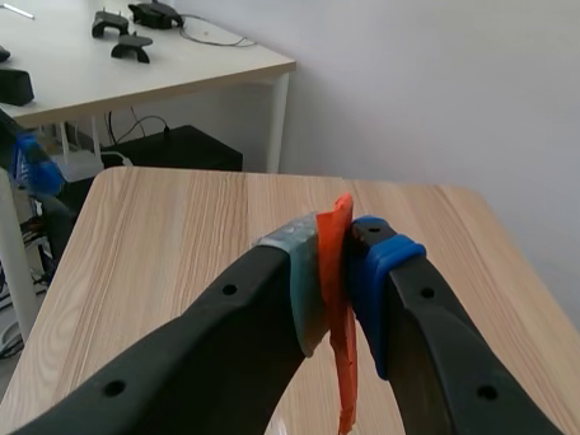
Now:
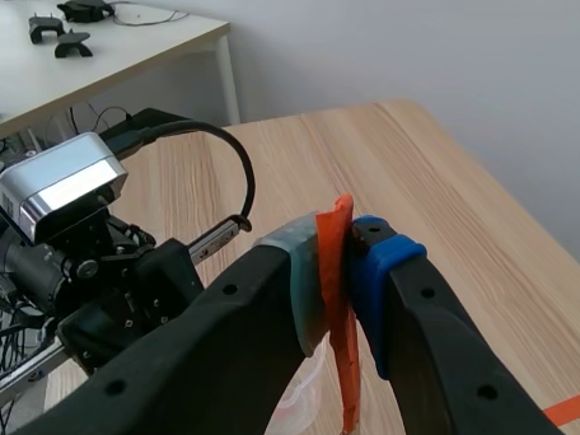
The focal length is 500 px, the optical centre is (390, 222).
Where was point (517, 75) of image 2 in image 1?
out of view
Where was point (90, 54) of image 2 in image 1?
[147, 61]
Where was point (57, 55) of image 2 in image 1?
[114, 54]
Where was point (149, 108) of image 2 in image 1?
[190, 126]
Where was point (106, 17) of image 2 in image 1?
[173, 27]
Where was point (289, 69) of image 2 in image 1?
[345, 122]
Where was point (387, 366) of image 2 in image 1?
on the gripper
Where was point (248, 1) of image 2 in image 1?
[321, 46]
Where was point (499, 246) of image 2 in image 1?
[562, 399]
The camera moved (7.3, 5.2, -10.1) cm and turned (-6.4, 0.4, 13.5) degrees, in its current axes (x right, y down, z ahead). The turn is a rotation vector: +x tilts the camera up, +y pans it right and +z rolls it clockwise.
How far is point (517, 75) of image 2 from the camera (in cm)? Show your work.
Same point in image 1: out of view, so can't triangulate
Depth ≈ 104.2 cm
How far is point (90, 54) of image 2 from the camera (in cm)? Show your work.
Same point in image 1: (147, 61)
Lens distortion: small
With the camera's turn undone = (147, 61) rotated by (6.4, -0.4, -13.5) degrees = (95, 62)
Parallax in y = 62 − 54 = 8 px, too small to triangulate
Depth ≈ 108.0 cm
